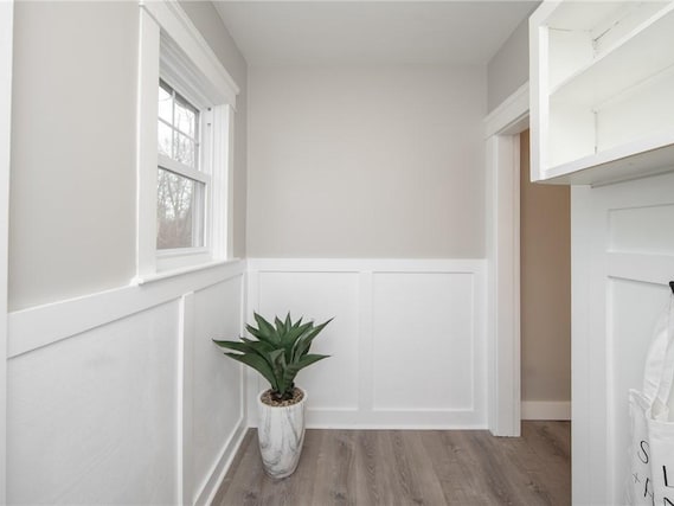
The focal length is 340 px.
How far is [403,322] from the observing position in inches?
88.4

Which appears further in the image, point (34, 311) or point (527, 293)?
point (527, 293)

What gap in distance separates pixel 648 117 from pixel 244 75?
2080 millimetres

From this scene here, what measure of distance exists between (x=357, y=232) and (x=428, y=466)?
1400 millimetres

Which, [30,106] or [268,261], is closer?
[30,106]

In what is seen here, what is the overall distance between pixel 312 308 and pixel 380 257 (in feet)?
1.86

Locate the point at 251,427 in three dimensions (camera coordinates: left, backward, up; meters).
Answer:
(0.55, -2.25, -1.14)

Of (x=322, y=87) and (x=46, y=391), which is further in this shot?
(x=322, y=87)

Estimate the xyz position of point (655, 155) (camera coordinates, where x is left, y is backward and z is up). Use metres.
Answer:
(-0.70, -0.73, 0.21)

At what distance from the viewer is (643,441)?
2.86 feet

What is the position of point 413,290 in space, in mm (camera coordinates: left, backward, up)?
(-514, -2245, -251)

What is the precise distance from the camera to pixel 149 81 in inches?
45.6

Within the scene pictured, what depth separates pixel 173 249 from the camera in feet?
5.05

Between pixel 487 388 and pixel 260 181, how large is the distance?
79.1 inches

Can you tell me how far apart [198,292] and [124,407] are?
573mm

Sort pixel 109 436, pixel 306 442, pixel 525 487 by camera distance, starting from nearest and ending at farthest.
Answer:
pixel 109 436
pixel 525 487
pixel 306 442

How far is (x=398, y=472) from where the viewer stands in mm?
1783

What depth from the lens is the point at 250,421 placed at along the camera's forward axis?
2.25 meters

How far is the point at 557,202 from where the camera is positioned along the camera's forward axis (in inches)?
90.4

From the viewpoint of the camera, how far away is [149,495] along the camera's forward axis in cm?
118

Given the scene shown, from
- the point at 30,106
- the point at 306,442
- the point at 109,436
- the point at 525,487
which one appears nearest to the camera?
the point at 30,106

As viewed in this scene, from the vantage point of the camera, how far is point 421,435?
2.14 m

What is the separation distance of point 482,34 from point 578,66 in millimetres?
1083
